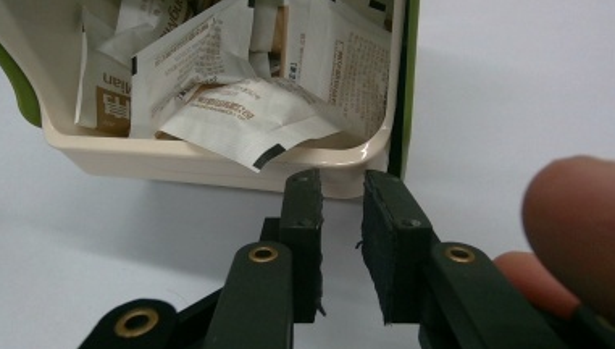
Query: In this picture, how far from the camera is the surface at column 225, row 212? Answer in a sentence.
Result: The surface at column 225, row 212 sits 17.5 centimetres from the camera.
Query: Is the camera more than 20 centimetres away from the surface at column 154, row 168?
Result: Nope
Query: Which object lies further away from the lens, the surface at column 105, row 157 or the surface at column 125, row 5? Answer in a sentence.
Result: Of the pair the surface at column 105, row 157 and the surface at column 125, row 5, the one farther out is the surface at column 125, row 5.
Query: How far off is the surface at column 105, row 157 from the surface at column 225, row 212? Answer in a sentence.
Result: Between the surface at column 225, row 212 and the surface at column 105, row 157, the distance is 6.3 centimetres.
